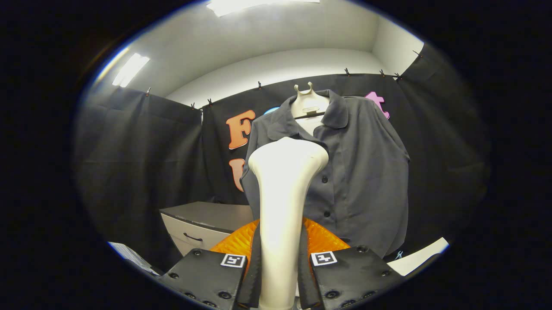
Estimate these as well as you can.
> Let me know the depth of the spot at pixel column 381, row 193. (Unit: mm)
294 mm
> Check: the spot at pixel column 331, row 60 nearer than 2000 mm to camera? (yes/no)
Yes
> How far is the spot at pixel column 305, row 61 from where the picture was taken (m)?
1.291 m
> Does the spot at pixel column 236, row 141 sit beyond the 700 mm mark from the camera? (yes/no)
Yes
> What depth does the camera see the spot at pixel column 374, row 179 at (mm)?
310 mm
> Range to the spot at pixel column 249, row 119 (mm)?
1165 mm
